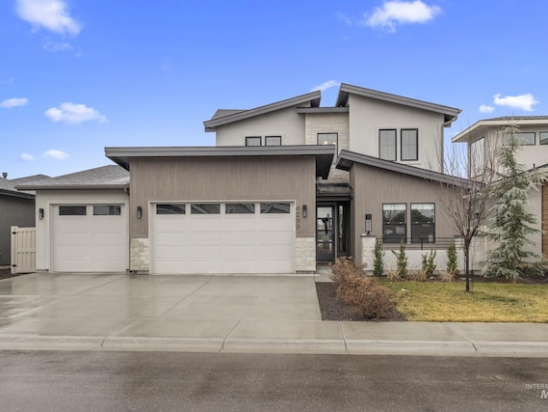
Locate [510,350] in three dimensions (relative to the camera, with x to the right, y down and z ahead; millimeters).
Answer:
(3602, 2195, 6113)

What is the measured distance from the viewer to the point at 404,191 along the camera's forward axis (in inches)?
579

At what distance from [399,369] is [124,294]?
752 cm

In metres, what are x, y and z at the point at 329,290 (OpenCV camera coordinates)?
(1.50, 2.28, 10.81)

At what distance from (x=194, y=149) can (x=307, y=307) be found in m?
7.24

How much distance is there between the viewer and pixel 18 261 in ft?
49.4

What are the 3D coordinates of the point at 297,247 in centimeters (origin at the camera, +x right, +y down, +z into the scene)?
(80, 142, 1384)

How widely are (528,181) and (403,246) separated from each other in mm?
4668

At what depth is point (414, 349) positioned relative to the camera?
6173 millimetres

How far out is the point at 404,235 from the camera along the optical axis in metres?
14.8

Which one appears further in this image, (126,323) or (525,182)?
(525,182)

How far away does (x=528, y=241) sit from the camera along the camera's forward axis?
519 inches

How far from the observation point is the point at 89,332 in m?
6.96

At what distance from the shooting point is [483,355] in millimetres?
5957

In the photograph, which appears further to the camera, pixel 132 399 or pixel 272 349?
pixel 272 349

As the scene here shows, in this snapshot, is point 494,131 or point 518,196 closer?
point 518,196

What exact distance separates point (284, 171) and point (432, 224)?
581 centimetres

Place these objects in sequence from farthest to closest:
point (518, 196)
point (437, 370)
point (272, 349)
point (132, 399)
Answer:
point (518, 196)
point (272, 349)
point (437, 370)
point (132, 399)

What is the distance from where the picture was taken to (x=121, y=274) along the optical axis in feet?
47.0

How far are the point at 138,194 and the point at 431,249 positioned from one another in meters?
10.4

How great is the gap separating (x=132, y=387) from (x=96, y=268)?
36.3 ft

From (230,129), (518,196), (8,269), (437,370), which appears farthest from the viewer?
(230,129)

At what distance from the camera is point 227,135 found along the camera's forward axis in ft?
65.7
